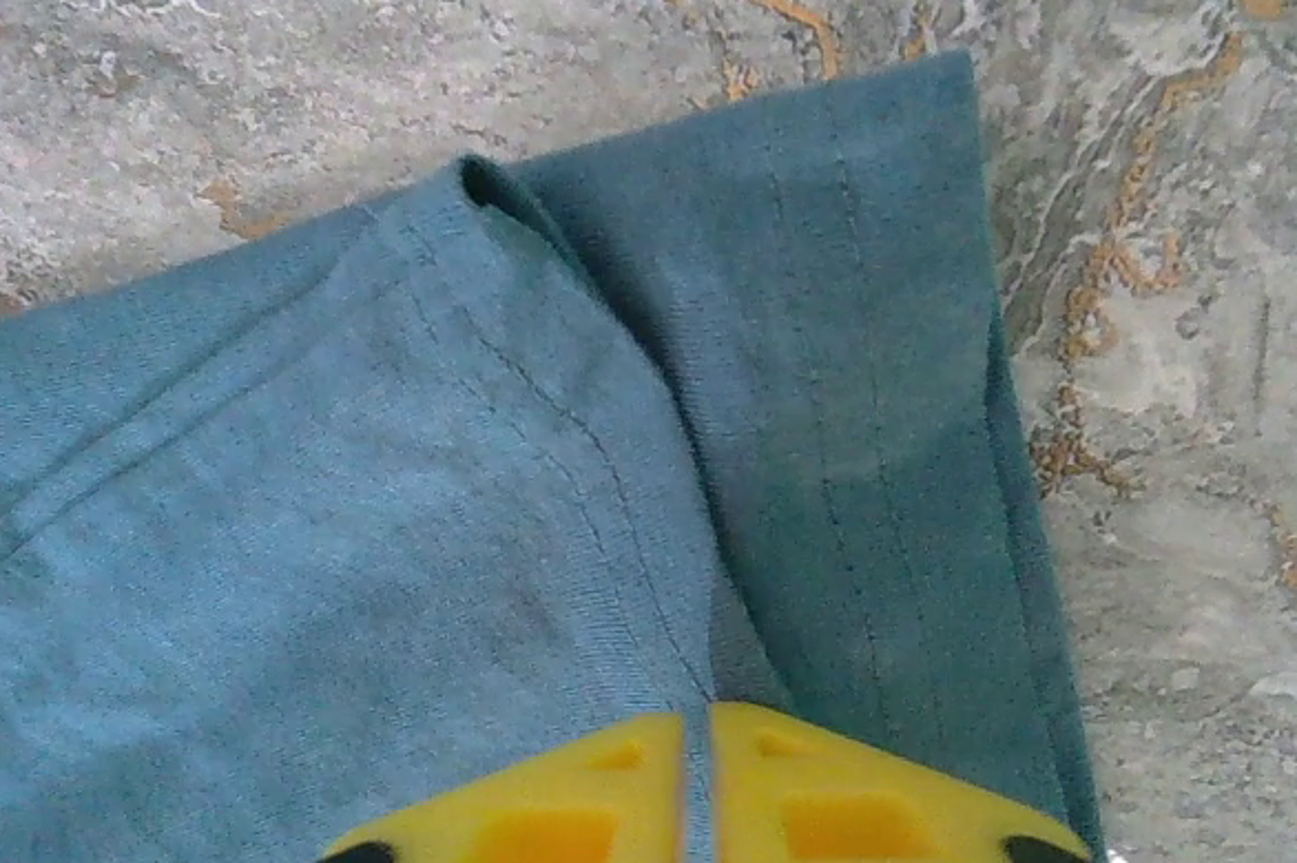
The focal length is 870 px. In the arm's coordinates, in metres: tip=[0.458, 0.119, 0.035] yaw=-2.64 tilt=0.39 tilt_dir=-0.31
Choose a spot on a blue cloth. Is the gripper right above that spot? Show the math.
Blue cloth: pixel (481, 465)
Spot straight below the gripper: (718, 710)
Gap right in the image ~ -0.032 m
Gap up in the image ~ 0.028 m
Image right, in the arm's axes = (cos(yaw), sin(yaw)) = (cos(-2.64), sin(-2.64)) = (-0.877, -0.481)
Image up, in the arm's axes = (-sin(yaw), cos(yaw)) = (0.481, -0.877)
Move = gap right * image right + gap up * image up = -0.032 * (-0.877, -0.481) + 0.028 * (0.481, -0.877) = (0.042, -0.009) m
New position = tip + move = (0.458, 0.119) + (0.042, -0.009) = (0.500, 0.110) m
Length of the move = sqrt(0.042**2 + (-0.009)**2) = 0.043 m
Lined up (within 0.02 m)? 0.043 >= 0.02, so no
